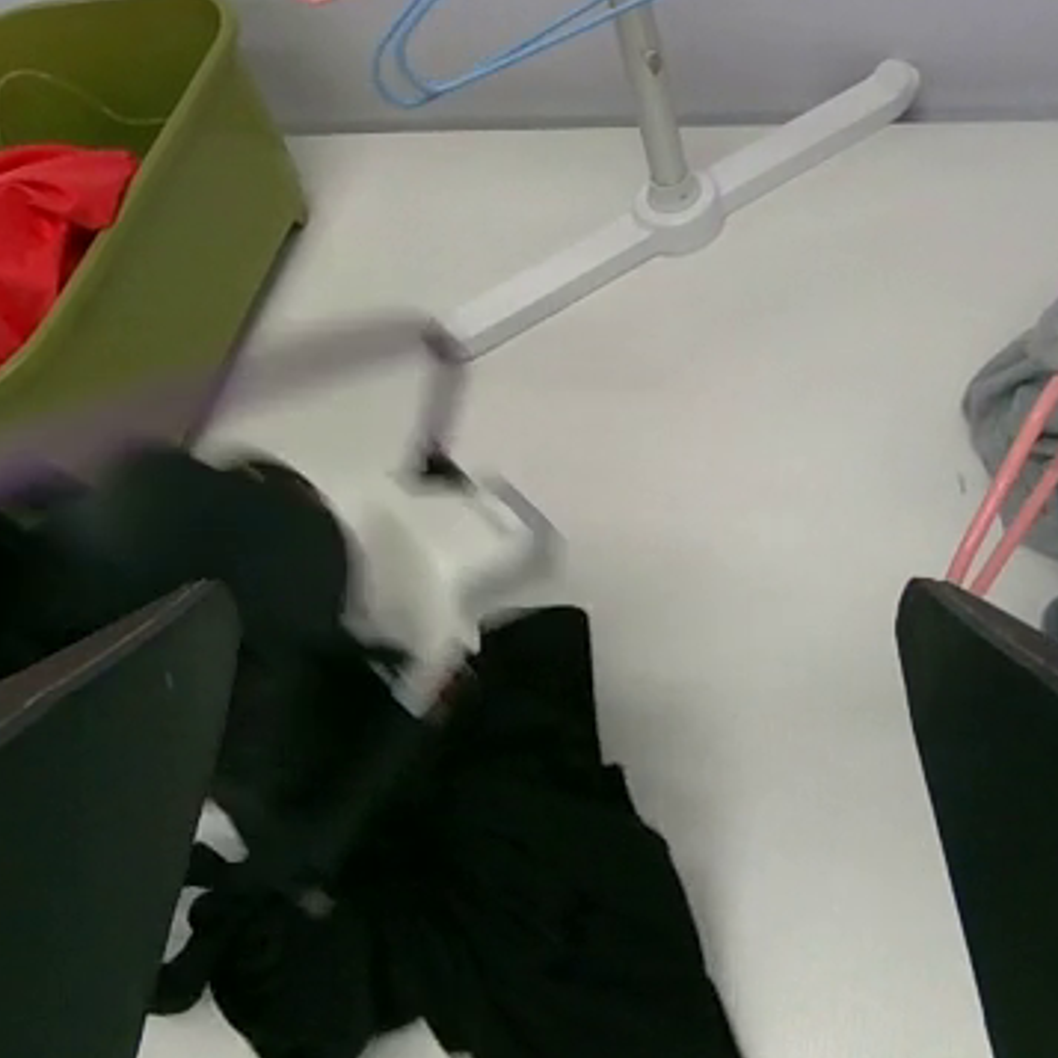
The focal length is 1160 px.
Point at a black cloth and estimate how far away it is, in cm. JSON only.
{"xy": [505, 905], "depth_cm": 49.2}
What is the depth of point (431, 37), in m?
0.88
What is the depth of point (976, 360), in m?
0.66
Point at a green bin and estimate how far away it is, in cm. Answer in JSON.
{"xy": [117, 72], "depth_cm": 89.1}
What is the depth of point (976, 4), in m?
0.74
